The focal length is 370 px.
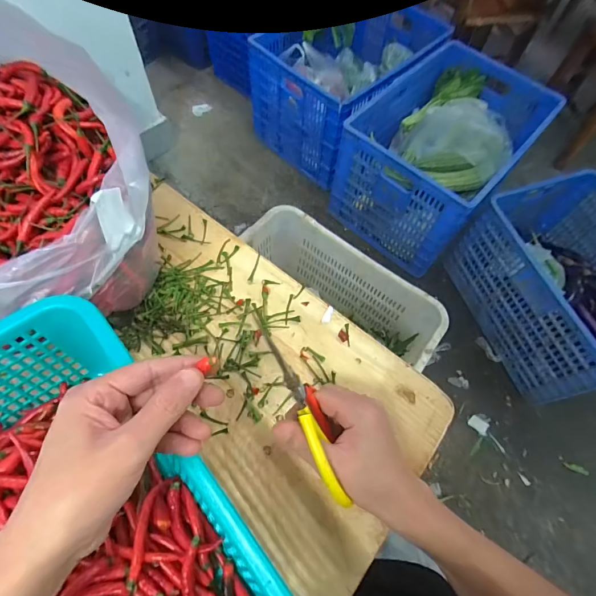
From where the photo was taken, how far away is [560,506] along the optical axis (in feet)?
3.523

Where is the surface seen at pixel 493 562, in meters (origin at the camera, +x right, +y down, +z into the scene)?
(0.166, 0.225, 0.313)

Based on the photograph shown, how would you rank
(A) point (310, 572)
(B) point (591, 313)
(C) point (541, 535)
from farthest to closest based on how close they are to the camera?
(B) point (591, 313), (C) point (541, 535), (A) point (310, 572)

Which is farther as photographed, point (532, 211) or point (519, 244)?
point (532, 211)

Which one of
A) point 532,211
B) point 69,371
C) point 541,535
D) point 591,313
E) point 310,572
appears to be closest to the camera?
point 310,572

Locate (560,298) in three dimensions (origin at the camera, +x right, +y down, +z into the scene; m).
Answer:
(0.697, 0.002, 0.976)

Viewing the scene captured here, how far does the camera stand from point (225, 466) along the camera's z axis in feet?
1.239

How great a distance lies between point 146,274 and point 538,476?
1266 mm

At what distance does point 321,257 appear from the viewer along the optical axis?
3.841 feet

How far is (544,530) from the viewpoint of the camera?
103.3cm

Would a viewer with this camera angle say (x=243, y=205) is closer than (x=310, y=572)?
No

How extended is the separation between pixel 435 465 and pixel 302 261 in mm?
753

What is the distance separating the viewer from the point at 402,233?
1.287 meters

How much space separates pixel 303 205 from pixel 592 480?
52.79 inches

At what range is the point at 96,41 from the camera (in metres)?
1.172

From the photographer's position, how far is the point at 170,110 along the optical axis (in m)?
1.743

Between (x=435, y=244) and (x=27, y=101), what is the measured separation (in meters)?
1.138

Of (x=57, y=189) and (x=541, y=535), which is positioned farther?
(x=541, y=535)

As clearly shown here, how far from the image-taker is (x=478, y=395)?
124.2 cm

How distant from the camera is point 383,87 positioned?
50.04 inches

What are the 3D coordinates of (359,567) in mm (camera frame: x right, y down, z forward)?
(58, 254, 347)

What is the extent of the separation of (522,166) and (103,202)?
1983mm

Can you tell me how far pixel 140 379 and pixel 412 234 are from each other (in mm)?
1164
